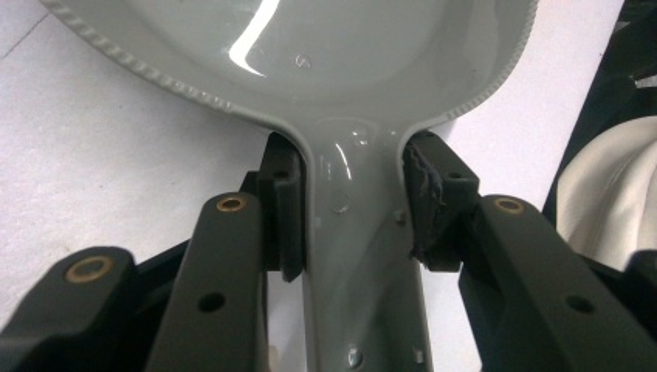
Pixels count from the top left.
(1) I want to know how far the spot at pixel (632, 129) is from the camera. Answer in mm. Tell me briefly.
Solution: I'd estimate 304mm.
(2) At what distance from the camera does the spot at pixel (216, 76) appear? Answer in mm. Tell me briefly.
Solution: It's 100mm away.
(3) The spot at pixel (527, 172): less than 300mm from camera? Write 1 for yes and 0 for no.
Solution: 1
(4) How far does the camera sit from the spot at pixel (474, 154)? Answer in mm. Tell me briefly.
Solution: 150mm from the camera.
